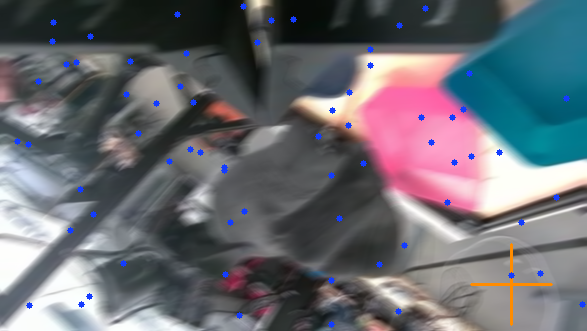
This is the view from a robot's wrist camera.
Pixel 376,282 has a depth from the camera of 2.05 metres.
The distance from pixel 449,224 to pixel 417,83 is 0.42 metres.
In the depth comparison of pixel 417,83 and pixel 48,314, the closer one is pixel 417,83.
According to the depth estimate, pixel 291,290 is 4.45 metres from the camera.
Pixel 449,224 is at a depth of 0.74 metres.
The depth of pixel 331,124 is 0.75 metres.
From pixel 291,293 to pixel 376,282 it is 2.70 metres.
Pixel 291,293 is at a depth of 4.43 metres.
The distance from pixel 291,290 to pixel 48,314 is 3.10 metres.
